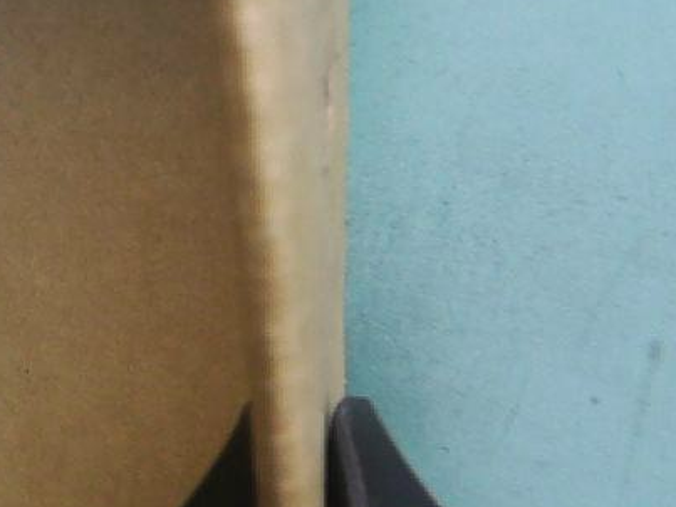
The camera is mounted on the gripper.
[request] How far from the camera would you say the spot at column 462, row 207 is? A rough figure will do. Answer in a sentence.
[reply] The spot at column 462, row 207 appears at a camera distance of 0.43m.
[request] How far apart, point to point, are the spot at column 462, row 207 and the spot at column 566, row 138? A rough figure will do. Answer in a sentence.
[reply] The vector from the spot at column 462, row 207 to the spot at column 566, row 138 has a length of 0.07m.
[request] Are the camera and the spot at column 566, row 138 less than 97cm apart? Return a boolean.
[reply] True
